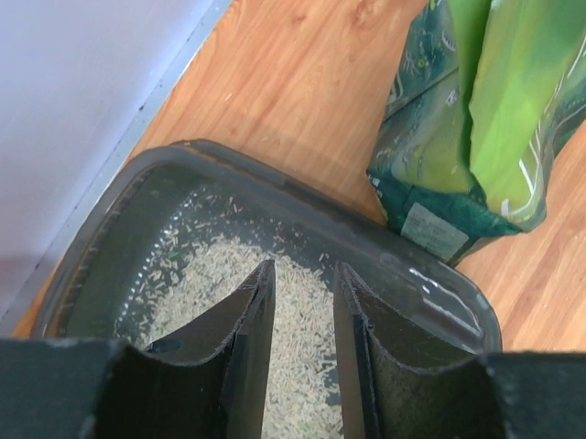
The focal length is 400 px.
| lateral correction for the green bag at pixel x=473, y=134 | Right |
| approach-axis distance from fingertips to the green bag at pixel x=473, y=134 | 0.05 meters |
